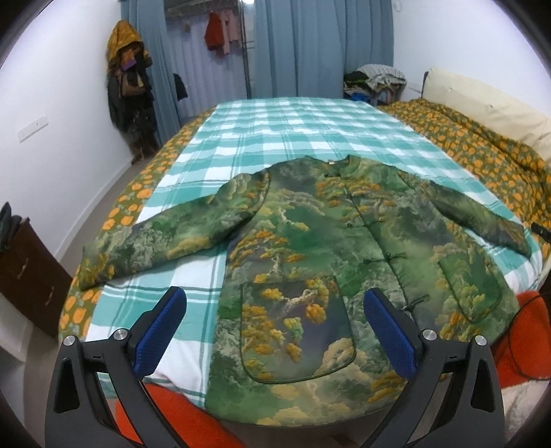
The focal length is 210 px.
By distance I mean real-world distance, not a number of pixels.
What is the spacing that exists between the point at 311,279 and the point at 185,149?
29.84 inches

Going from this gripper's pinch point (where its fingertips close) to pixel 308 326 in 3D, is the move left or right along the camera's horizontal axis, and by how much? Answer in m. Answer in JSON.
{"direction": "right", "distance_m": 0.044}

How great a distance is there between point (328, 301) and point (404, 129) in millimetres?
1219

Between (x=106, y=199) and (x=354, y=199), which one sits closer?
(x=354, y=199)

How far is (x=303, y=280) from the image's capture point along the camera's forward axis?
11.66 inches

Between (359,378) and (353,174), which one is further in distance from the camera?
(353,174)

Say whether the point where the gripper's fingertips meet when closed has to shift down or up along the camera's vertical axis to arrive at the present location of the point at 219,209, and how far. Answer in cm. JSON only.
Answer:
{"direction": "up", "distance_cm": 7.6}

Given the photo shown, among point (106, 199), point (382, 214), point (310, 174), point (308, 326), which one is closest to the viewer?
point (308, 326)

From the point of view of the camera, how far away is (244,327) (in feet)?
0.814

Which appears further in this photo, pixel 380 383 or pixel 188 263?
pixel 188 263

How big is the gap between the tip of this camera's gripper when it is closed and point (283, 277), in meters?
0.178

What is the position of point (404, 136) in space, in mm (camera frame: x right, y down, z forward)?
(701, -494, 907)

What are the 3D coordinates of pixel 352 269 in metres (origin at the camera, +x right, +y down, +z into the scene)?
(0.119, 0.062, 0.302)

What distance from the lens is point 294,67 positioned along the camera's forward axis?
1.911 metres

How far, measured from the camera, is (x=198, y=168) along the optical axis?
643 millimetres

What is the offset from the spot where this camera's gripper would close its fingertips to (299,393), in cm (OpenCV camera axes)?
(2.9, 14.7, 5.1)

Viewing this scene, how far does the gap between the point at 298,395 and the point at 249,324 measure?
11.0cm

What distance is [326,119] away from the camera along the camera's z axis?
105.8 centimetres

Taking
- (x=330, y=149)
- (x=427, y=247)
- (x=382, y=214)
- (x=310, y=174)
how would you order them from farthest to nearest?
(x=330, y=149) → (x=310, y=174) → (x=382, y=214) → (x=427, y=247)

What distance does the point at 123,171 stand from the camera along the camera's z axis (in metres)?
1.992

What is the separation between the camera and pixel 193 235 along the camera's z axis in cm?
38.2

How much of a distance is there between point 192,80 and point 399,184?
3.967m

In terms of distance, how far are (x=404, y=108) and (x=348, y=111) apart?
551 millimetres

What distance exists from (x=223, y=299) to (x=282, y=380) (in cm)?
14.2

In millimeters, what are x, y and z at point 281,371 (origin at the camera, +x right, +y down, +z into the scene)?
(9, 163, 203)

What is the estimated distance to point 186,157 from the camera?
721 millimetres

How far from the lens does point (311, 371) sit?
19.9 centimetres
